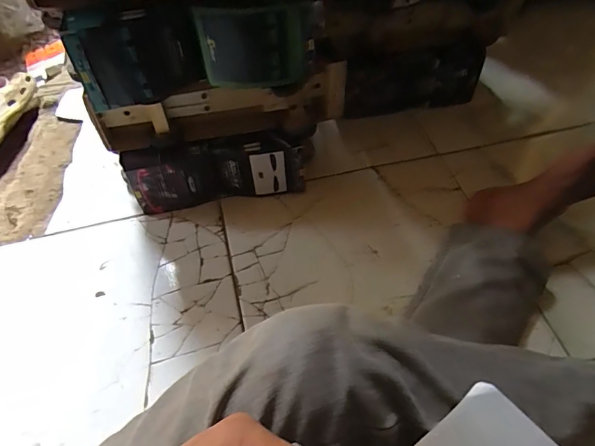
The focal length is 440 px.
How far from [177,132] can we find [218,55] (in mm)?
158

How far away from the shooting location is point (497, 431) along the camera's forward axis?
18.4 cm

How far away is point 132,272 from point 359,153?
43.0cm

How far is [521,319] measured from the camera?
53.9 centimetres

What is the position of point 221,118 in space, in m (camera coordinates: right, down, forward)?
(-0.114, -0.158, 0.656)

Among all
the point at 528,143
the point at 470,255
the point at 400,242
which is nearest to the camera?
the point at 470,255

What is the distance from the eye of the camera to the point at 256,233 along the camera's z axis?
0.688 metres

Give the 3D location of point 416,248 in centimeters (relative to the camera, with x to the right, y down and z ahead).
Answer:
(18.1, 3.9, 66.4)

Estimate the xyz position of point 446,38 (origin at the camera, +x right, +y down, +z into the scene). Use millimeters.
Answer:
(256, -318, 753)

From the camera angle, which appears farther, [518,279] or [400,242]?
[400,242]

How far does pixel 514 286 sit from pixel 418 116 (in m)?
0.399

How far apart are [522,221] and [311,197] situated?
1.040 feet

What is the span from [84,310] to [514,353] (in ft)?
1.826

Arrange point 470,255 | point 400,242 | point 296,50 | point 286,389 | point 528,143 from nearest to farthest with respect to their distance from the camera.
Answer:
point 286,389, point 296,50, point 470,255, point 400,242, point 528,143

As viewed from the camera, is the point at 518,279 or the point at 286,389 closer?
the point at 286,389

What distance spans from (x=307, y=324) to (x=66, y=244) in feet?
1.683

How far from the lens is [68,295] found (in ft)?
2.100

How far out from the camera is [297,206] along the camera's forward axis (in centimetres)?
71.9

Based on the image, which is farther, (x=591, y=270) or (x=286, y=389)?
(x=591, y=270)

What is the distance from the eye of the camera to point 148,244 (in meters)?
0.682

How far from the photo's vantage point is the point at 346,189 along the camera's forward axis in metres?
0.746

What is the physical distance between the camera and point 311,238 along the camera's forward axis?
0.681m

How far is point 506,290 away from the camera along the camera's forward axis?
543 millimetres
